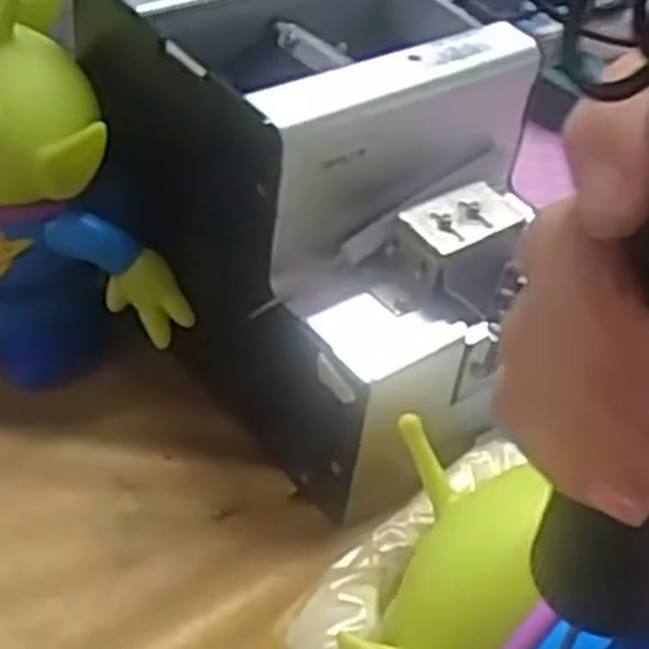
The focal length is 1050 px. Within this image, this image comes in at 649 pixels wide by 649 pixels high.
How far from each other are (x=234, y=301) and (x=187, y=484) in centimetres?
8.0

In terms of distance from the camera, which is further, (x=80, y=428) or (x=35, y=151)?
(x=80, y=428)

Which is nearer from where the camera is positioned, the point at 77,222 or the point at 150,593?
the point at 150,593

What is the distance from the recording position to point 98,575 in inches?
14.65

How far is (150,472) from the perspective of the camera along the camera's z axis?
405 millimetres

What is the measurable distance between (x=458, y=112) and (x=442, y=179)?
25mm

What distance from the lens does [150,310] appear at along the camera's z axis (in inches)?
16.41

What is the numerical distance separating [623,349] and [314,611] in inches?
6.56

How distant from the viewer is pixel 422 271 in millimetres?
369

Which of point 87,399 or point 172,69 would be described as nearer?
point 172,69

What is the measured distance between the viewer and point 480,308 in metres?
0.379

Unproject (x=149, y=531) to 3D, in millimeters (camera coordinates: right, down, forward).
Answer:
(-63, 75, 386)

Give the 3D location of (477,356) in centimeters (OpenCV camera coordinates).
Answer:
(5.5, 1.2, 37.7)

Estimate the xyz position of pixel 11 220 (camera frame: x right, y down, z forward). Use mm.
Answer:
(-118, -39, 402)

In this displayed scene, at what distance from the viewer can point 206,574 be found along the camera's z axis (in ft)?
1.218

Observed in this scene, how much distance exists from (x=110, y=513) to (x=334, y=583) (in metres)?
0.110

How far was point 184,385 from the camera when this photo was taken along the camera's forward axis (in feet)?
1.418

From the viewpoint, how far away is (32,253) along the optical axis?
41.0 cm

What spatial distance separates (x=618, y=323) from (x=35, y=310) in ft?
0.998

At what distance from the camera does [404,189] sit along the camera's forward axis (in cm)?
38.3

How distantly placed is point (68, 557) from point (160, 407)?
73 mm
